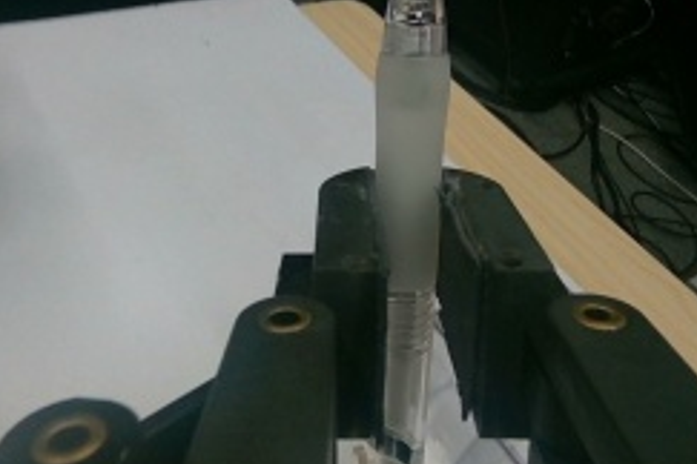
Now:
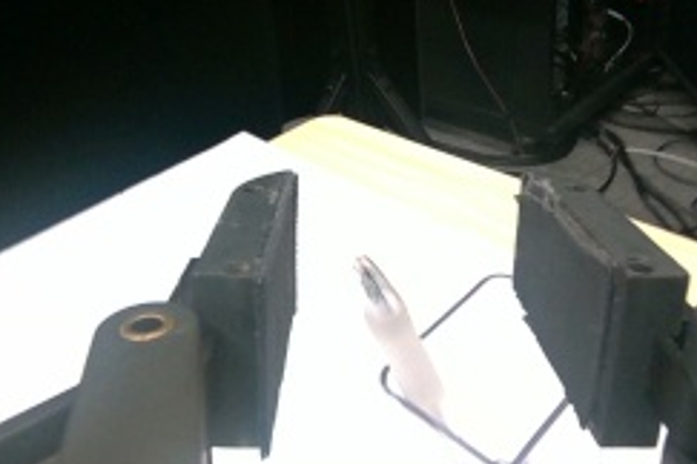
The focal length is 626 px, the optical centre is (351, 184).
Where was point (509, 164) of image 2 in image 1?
[491, 100]
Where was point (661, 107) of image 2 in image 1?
[645, 99]
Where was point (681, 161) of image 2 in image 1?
[640, 155]
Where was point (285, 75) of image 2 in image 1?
out of view
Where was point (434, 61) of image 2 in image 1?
out of view
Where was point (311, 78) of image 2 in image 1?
out of view
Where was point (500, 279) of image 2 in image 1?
hidden
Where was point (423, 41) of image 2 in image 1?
out of view
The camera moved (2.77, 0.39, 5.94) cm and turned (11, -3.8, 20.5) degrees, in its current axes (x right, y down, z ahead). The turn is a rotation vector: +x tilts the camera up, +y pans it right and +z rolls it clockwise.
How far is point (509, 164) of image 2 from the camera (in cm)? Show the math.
In image 1: (491, 100)
Lens distortion: small
With the camera's turn undone = (491, 100) rotated by (-11, 3.8, -20.5) degrees = (515, 167)
Parallax in x = 515 − 509 = 6 px, too small to triangulate
Estimated depth ≈ 160.9 cm
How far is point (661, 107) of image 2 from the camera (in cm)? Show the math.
In image 1: (645, 99)
Lens distortion: small
With the camera's turn undone = (645, 99) rotated by (-11, 3.8, -20.5) degrees = (661, 111)
Parallax in y = 111 − 107 = 4 px, too small to triangulate
Estimated depth ≈ 178.3 cm
